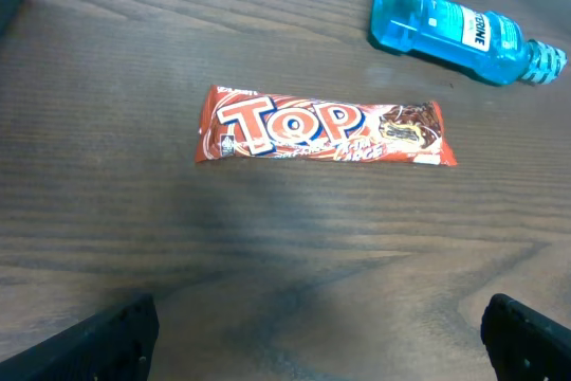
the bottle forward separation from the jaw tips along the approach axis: 23.3 centimeters
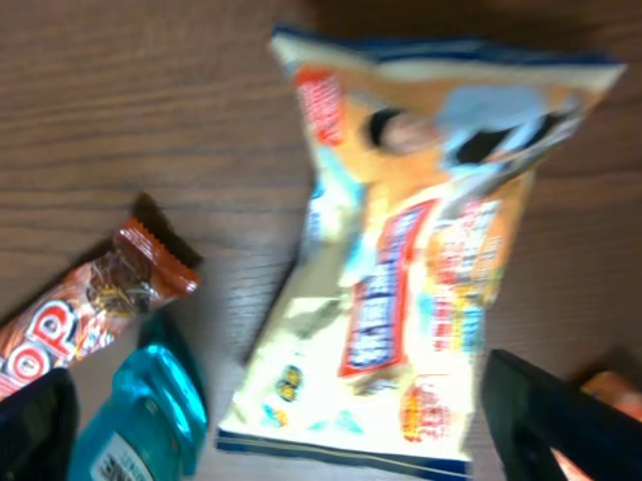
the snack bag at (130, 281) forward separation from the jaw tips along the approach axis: 12.3 centimeters
